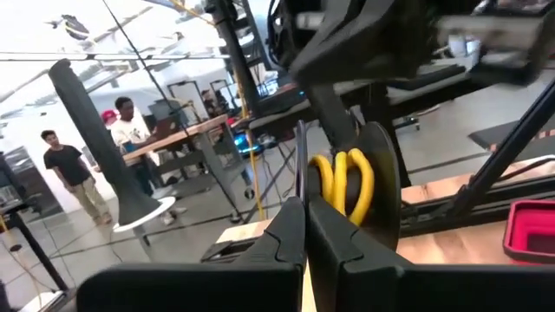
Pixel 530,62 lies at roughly 0.14 metres from the camera.
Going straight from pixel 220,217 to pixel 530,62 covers 3.00 metres.
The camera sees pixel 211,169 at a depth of 2.64 metres.
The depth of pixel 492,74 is 0.16 metres.
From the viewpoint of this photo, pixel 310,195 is 0.10 metres away.
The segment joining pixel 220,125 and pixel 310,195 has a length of 3.13 metres.
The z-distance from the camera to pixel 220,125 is 3.13 metres.
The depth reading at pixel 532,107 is 0.39 metres.
